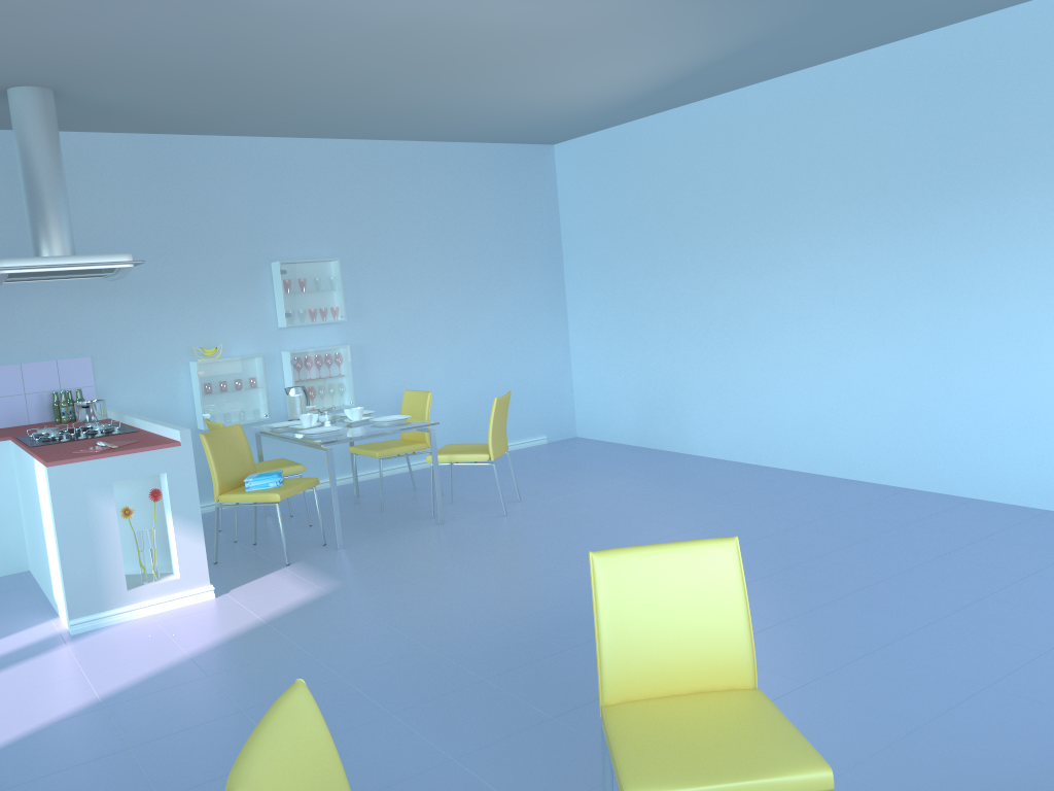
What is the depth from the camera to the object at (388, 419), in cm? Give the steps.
Opposite edges: (370, 421), (410, 417)
Actual size across the line of sight: about 24.0 cm
Apparent size = sqrt((410 - 370)^2 + (421 - 417)^2) = 40 px
Focal length: about 910 px
Distance from the camera = focal length * actual size / apparent size = 910 * 24.0 / 40 = 546.0 cm
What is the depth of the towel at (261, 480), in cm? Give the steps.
Opposite edges: (244, 483), (282, 478)
Actual size across the line of sight: about 20.9 cm
Apparent size = sqrt((282 - 244)^2 + (483 - 478)^2) = 38 px
Distance from the camera = focal length * actual size / apparent size = 910 * 20.9 / 38 = 500.5 cm
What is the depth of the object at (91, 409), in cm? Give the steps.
Opposite edges: (75, 410), (106, 410)
Actual size across the line of sight: about 17.3 cm
Apparent size = 106 - 75 = 31 px
Distance from the camera = focal length * actual size / apparent size = 910 * 17.3 / 31 = 507.8 cm
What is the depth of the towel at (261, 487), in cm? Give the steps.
Opposite edges: (244, 487), (282, 485)
Actual size across the line of sight: about 20.3 cm
Apparent size = sqrt((282 - 244)^2 + (487 - 485)^2) = 38 px
Distance from the camera = focal length * actual size / apparent size = 910 * 20.3 / 38 = 486.1 cm
